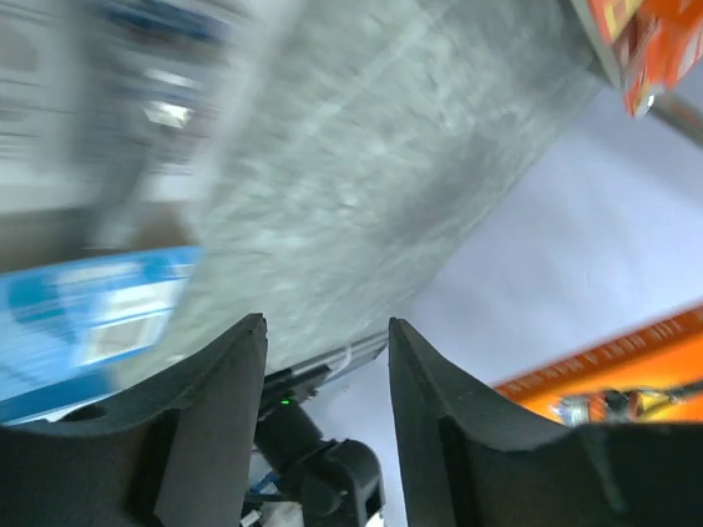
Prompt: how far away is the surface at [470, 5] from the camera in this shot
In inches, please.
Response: I'd estimate 9.8 inches.

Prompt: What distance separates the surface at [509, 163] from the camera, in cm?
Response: 52.1 centimeters or so.

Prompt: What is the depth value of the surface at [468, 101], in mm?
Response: Roughly 333 millimeters from the viewpoint.

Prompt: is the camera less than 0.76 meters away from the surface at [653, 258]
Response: yes

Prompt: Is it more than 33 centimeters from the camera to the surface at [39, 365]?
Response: no

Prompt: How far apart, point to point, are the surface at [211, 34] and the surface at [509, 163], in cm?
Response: Close to 42.6 centimeters.

